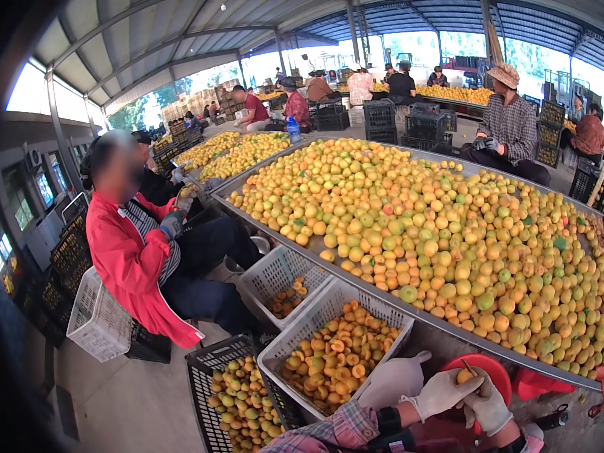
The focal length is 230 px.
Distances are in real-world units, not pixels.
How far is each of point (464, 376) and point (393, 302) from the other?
1.019 ft

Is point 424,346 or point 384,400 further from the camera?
point 424,346

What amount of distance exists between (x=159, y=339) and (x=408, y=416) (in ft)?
4.104

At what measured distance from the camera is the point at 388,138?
238.3 centimetres

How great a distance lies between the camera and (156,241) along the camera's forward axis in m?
0.695

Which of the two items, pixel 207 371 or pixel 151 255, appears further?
pixel 207 371

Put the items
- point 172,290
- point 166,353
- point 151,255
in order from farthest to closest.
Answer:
1. point 166,353
2. point 172,290
3. point 151,255

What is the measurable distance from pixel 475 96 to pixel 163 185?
416.6cm

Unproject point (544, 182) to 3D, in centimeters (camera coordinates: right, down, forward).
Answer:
(139.7, -27.5, 77.0)

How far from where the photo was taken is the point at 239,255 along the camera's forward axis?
1.167 metres

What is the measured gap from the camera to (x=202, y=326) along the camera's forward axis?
1113mm

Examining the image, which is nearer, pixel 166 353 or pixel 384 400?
pixel 384 400

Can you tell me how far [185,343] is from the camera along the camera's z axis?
0.747 meters

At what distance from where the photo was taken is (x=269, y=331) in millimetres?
1007

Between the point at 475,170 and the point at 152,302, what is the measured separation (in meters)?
1.707

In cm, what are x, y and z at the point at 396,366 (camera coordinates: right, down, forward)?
(20.4, 32.3, 42.8)

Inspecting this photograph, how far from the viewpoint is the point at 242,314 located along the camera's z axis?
802 mm

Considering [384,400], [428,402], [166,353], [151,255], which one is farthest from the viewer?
[166,353]

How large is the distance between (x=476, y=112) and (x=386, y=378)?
14.356 feet

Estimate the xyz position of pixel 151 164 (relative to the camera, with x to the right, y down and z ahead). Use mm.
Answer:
(-1992, -790, 2482)

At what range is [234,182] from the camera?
1512 mm

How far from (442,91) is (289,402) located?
171.81 inches

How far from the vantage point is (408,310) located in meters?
0.531
